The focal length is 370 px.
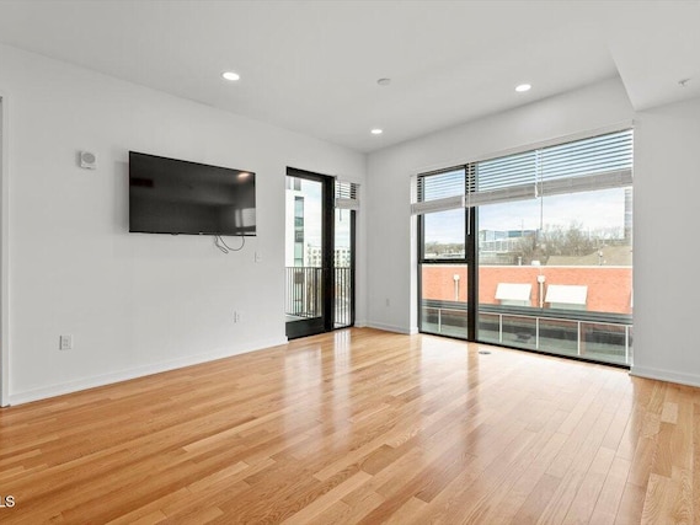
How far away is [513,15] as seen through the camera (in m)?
2.49

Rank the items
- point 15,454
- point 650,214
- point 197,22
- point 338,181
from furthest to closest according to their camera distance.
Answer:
point 338,181, point 650,214, point 197,22, point 15,454

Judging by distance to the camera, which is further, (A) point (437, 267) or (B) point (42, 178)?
(A) point (437, 267)

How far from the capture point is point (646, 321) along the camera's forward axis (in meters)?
3.28

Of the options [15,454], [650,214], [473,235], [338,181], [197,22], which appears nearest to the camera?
[15,454]

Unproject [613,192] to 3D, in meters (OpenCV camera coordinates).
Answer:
(2.63, -0.70, 3.58)

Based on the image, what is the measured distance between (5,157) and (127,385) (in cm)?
204

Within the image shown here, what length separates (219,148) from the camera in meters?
4.26

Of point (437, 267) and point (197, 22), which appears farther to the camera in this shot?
point (437, 267)

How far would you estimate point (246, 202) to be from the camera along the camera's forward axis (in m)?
4.34

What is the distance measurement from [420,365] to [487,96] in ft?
9.46

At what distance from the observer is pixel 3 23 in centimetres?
273

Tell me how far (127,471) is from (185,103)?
3460 millimetres

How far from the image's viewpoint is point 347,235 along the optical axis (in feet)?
19.1

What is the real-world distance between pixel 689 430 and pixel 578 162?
2.59m

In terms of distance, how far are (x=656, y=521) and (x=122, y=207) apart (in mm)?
4281

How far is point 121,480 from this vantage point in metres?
1.91

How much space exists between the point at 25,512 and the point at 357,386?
2.11 meters

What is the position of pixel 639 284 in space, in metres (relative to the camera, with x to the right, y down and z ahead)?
(2.68, 0.21, 3.32)

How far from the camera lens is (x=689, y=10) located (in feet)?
6.82

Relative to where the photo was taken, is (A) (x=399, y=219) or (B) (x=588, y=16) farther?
(A) (x=399, y=219)

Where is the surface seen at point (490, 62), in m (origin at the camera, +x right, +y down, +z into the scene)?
(1.20, -1.71, 3.11)

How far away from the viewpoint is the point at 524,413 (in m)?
2.57
